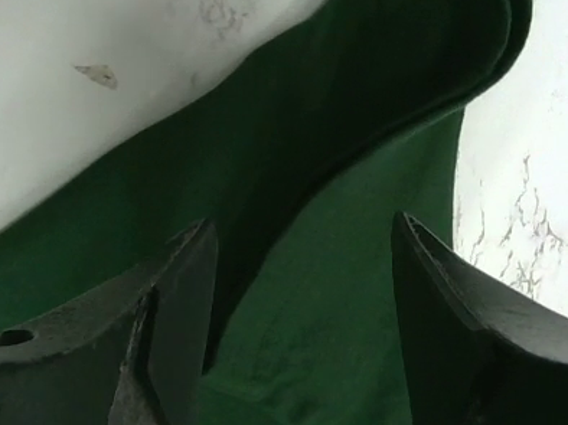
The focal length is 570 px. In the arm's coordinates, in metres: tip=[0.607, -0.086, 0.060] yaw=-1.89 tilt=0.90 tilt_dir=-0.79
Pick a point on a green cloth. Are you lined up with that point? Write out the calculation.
Green cloth: pixel (362, 88)
Going straight down, the gripper lands at: (248, 210)
Error right in the picture ≈ 0.041 m
Error up in the picture ≈ 0.039 m
Picture right, in the arm's axes = (cos(yaw), sin(yaw)) = (cos(-1.89), sin(-1.89)) = (-0.314, -0.949)
Picture up, in the arm's axes = (-sin(yaw), cos(yaw)) = (0.949, -0.314)
Move = error right × picture right + error up × picture up = 0.041 × (-0.314, -0.949) + 0.039 × (0.949, -0.314) = (0.024, -0.051) m
New position = tip + move = (0.607, -0.086) + (0.024, -0.051) = (0.631, -0.137) m
Distance to move = √(0.024² + (-0.051)²) = 0.056 m
Lined up (within 0.02 m)? 0.056 ≥ 0.02, so no
